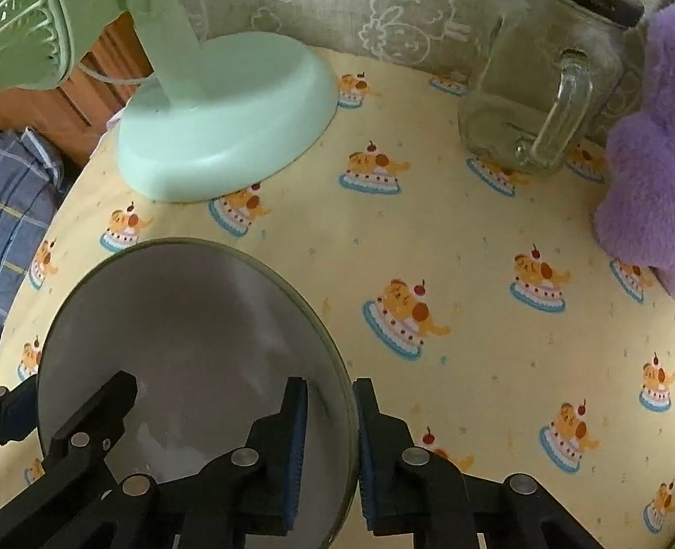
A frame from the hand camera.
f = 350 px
The camera depth at pixel 469,122 is 19 cm.
The camera's distance to pixel 411,167 comes out to 20 cm.
From the lens, pixel 188,244 is about 11 cm away.
In this image, the depth of pixel 447,72 is roughly 24 cm.
Measured point to point, pixel 188,244 and pixel 510,29 are 17 cm apart.
